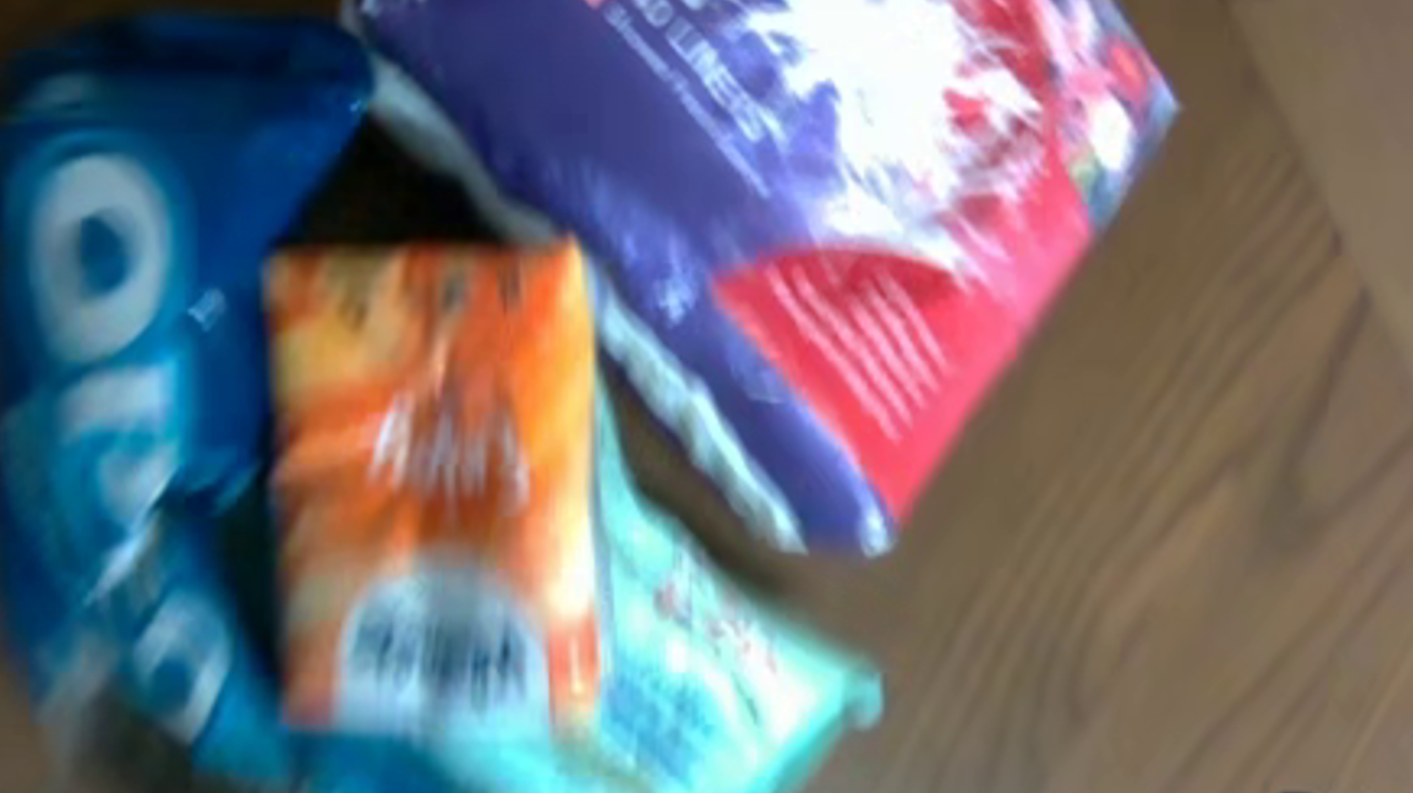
Question: Calling sorted(objects, key=lambda o: o.y) on pixel coordinates with y pointing down, which is last, the blue packet at [173, 128] or the orange packet at [433, 336]? Answer in JSON.
Answer: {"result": "the orange packet"}

Question: Stitching this image onto the right end of a panorama, would the orange packet at [433, 336] sit nearer the stitch line than the far edge? Answer in JSON.
Answer: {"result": "yes"}

Question: Which side of the photo, bottom or top, should a crop start from so that the blue packet at [173, 128] disappears before the orange packet at [433, 336]? Answer in JSON.
Answer: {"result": "top"}

Question: If the orange packet at [433, 336] and the blue packet at [173, 128] are sorted by x with reverse=False, which ends up last, the blue packet at [173, 128] or the orange packet at [433, 336]? Answer in JSON.
Answer: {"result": "the orange packet"}

